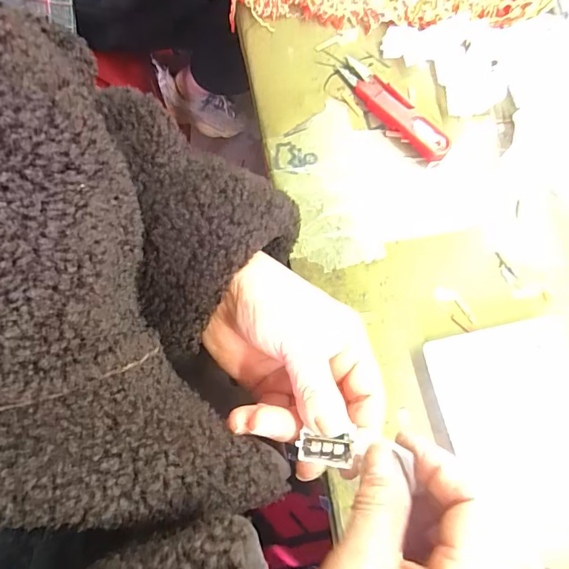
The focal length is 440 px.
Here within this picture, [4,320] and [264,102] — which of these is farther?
[264,102]

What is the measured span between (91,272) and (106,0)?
22.88 inches

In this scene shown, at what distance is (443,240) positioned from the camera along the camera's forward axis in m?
0.320

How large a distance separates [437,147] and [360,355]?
0.600 feet

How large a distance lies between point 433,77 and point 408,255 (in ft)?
0.482

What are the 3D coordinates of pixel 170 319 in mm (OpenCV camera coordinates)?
(-59, 18, 225)

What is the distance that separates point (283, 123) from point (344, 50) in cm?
8.5

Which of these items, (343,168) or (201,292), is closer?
(201,292)

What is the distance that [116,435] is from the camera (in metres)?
0.148

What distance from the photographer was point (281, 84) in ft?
1.114

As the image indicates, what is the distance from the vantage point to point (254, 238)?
0.224 meters

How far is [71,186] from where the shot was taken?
0.147m

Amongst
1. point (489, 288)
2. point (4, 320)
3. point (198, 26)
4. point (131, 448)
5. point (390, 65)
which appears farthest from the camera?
point (198, 26)

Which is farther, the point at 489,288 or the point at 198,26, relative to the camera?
the point at 198,26

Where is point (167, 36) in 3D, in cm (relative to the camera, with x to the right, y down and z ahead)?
(-17.1, -36.3, 64.3)

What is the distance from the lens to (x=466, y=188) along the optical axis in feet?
1.084

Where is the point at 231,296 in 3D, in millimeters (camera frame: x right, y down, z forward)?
(-27, 6, 227)

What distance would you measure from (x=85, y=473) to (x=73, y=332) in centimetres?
4.6

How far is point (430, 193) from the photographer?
1.068 feet

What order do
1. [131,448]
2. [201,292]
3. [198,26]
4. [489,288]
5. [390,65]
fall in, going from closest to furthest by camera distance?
[131,448]
[201,292]
[489,288]
[390,65]
[198,26]

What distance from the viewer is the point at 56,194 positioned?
14.2 centimetres

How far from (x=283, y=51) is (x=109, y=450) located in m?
0.321

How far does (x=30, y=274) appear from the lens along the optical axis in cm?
13.6
